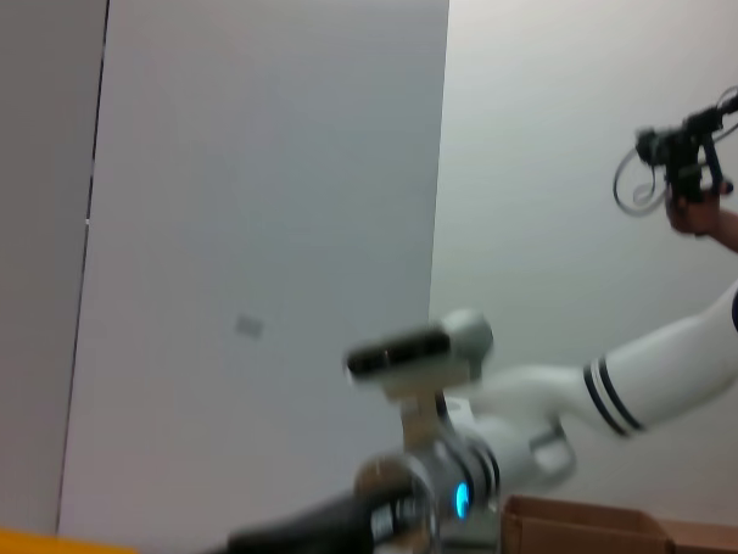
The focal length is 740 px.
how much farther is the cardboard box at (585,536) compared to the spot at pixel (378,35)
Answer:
5.0 feet.
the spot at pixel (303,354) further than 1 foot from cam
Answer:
yes
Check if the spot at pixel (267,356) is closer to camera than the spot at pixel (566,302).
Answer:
yes
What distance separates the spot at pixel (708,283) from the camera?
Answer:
About 7.9 feet from the camera.
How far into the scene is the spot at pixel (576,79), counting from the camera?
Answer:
Depth: 7.9 feet.
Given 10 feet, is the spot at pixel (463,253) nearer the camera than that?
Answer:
yes
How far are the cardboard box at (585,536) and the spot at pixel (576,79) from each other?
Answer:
About 4.8 feet apart.
